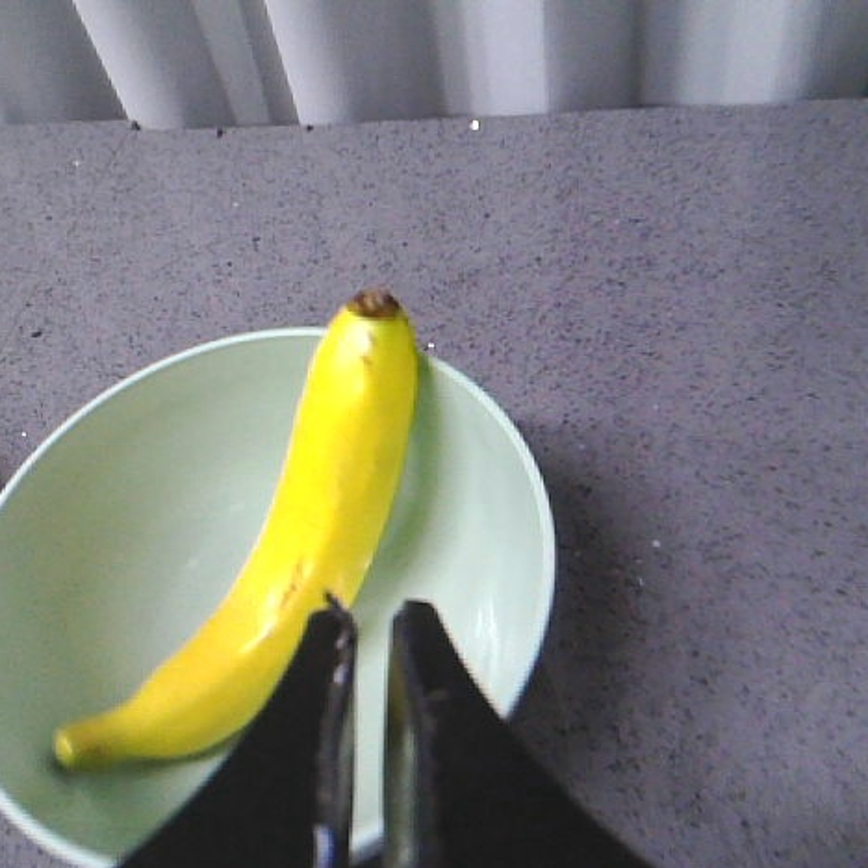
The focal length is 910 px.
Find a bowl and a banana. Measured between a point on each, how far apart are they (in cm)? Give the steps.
Bowl: at (115, 538), depth ≈ 35.7 cm
Banana: at (308, 557), depth ≈ 32.3 cm
Gap across the image ≈ 7.7 cm
Depth gap = 35.7 - 32.3 = 3.4 cm
Distance = sqrt(gap across the image^2 + depth gap^2) = sqrt(7.7^2 + 3.4^2) = 8.4 cm
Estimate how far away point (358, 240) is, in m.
0.522
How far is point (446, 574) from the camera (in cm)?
34.0
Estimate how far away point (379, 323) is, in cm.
30.8
